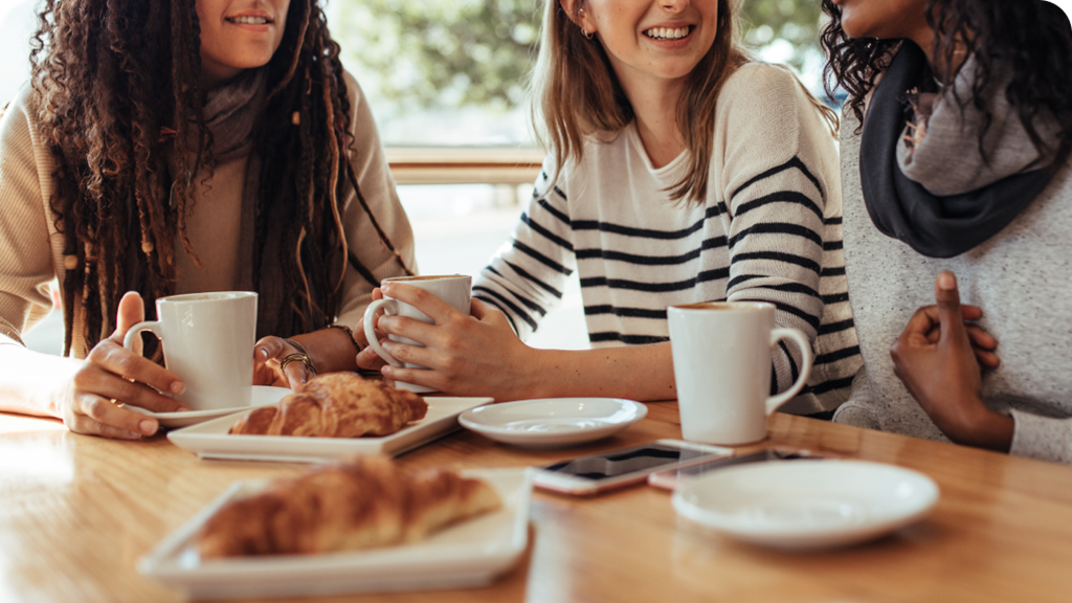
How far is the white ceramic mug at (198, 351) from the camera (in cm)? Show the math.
Edge pixels: (123, 343), (255, 342)
Physical span across the view ≈ 14.4 cm
Span in pixels = √((255 − 123)² + (343 − 342)²) = 132 px
Focal length ≈ 830 px
Depth = focal length × physical span ÷ span in pixels = 830 × 14.4 ÷ 132 = 90.5 cm
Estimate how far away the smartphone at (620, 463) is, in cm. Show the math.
Edge pixels: (535, 486), (721, 447)
Physical span across the view ≈ 15.9 cm
Span in pixels = √((721 − 535)² + (486 − 447)²) = 190 px
Depth = focal length × physical span ÷ span in pixels = 830 × 15.9 ÷ 190 = 69.5 cm
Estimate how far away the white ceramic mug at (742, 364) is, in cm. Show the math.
Edge pixels: (672, 358), (814, 358)
Physical span across the view ≈ 13.0 cm
Span in pixels = 814 − 672 = 142 px
Depth = focal length × physical span ÷ span in pixels = 830 × 13.0 ÷ 142 = 76.0 cm
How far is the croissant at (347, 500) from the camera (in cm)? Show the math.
Edge pixels: (198, 535), (501, 496)
Physical span across the view ≈ 17.4 cm
Span in pixels = √((501 − 198)² + (535 − 496)²) = 305 px
Depth = focal length × physical span ÷ span in pixels = 830 × 17.4 ÷ 305 = 47.4 cm
